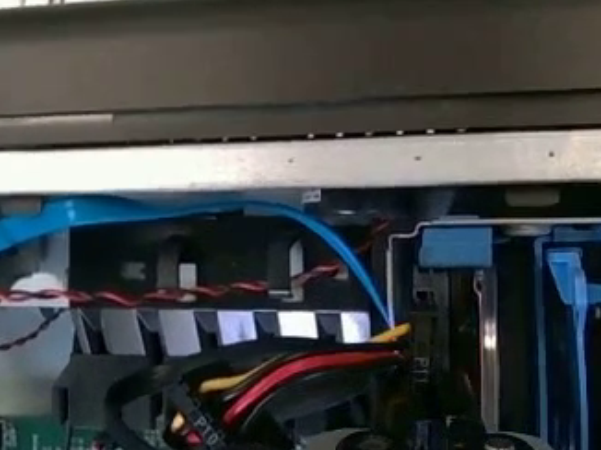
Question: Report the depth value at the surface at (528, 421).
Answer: About 7.9 inches.

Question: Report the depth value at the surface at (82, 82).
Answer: About 6.8 inches.

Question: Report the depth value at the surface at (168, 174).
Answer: About 6.7 inches.

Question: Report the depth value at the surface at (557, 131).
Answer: About 5.8 inches.

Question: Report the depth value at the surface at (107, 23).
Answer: About 6.8 inches.

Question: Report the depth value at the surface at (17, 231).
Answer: About 7.7 inches.

